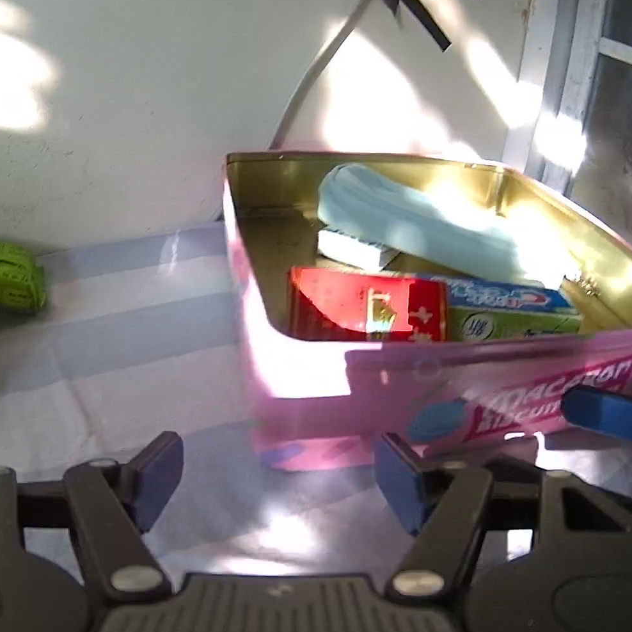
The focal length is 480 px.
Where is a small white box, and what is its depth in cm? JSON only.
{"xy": [352, 245], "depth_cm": 36.3}
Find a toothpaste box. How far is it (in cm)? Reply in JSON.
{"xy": [512, 306], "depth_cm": 27.4}
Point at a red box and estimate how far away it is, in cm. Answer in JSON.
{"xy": [352, 309], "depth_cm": 24.5}
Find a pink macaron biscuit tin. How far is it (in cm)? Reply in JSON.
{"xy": [416, 393], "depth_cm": 18.9}
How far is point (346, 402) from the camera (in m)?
0.186
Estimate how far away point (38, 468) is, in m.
0.198
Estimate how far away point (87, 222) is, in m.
0.384
